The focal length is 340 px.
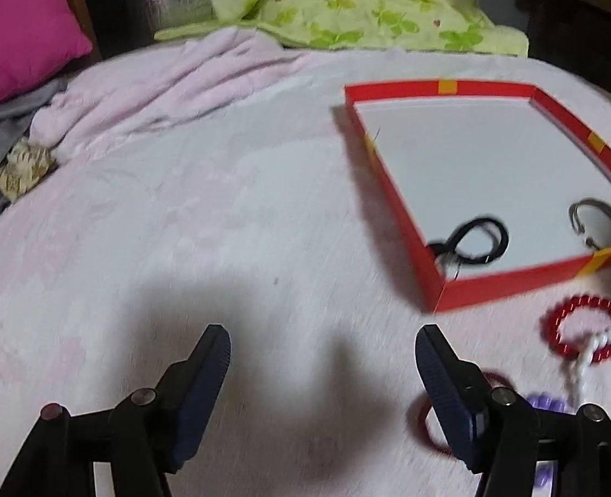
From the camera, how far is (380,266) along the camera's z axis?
21.1 cm

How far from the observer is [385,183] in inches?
9.32

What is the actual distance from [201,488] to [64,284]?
20.1cm

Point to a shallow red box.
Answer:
(496, 286)

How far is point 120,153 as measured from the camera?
37.6 cm

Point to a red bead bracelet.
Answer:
(587, 322)

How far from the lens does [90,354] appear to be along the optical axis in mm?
186

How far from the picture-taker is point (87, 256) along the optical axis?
0.25 metres

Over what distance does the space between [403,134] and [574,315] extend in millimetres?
219

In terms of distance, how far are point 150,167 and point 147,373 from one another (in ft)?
0.77

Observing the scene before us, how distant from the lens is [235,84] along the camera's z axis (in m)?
0.44

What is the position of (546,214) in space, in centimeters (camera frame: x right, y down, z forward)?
(18.7, -2.6, 21.1)

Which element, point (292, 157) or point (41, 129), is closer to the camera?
point (292, 157)

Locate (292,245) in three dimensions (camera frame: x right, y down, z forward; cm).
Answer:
(-0.9, -0.2, 23.1)

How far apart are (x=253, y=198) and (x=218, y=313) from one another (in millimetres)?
106

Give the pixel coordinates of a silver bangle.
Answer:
(593, 218)

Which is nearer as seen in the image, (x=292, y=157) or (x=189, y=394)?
(x=189, y=394)

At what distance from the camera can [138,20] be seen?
703mm

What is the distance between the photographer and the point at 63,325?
20.3cm

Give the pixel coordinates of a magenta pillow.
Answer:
[9, 37]

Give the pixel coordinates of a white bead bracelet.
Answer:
(610, 377)

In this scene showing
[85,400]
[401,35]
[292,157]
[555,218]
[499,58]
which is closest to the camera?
[85,400]

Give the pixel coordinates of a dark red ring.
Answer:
(430, 420)
